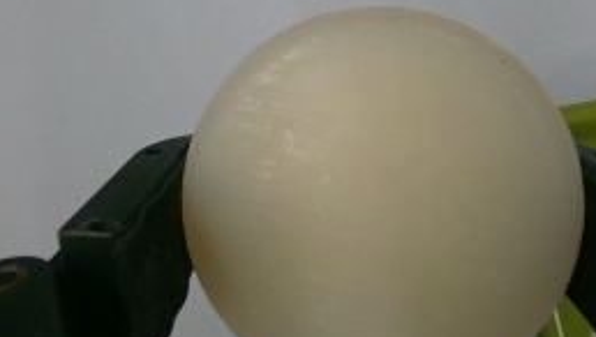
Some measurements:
Input: Depth reading at the point at <520, 335>? No need to be exact.
Output: Around 76 millimetres.
Input: Range to the point at <349, 26>? No need to be exact.
Output: Around 74 millimetres.
Input: Can you estimate how far the point at <541, 268> is from the point at <155, 1>? No need to be exact.
Output: Around 192 millimetres.
Input: Camera-to-point at <541, 268> range? No need to be exact.
Output: Around 75 millimetres.
